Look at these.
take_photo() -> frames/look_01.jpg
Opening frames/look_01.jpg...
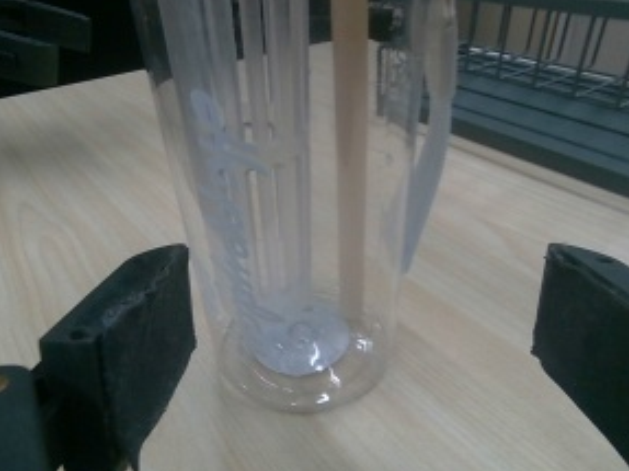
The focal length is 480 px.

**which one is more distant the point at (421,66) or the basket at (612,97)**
The basket at (612,97).

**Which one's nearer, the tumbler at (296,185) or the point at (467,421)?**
The tumbler at (296,185).

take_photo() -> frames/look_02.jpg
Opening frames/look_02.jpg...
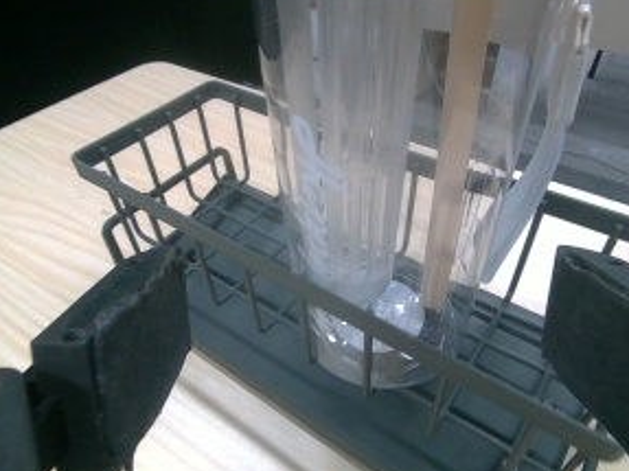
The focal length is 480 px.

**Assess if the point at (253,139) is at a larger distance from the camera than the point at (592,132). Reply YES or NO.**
NO.

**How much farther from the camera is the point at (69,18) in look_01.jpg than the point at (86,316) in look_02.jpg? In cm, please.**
26.0 cm.

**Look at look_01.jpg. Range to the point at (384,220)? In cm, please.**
14.0 cm.

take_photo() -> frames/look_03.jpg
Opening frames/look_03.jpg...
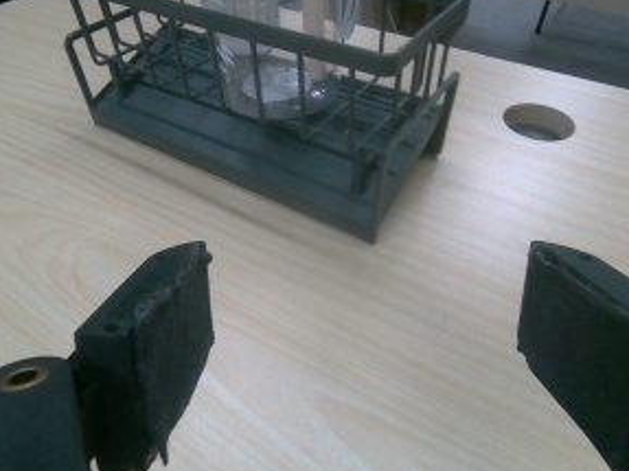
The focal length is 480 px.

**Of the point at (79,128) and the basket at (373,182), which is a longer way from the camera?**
The point at (79,128).

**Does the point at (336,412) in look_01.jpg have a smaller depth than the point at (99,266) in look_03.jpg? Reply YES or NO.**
YES.

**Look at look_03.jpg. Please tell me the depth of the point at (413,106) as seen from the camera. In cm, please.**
27.0 cm.

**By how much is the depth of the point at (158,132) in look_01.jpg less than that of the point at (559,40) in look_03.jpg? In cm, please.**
154.0 cm.

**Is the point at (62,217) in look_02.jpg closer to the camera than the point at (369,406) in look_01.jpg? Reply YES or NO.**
NO.

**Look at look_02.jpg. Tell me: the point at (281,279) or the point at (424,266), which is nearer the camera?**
The point at (424,266).

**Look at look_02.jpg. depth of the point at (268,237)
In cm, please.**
27.2 cm.

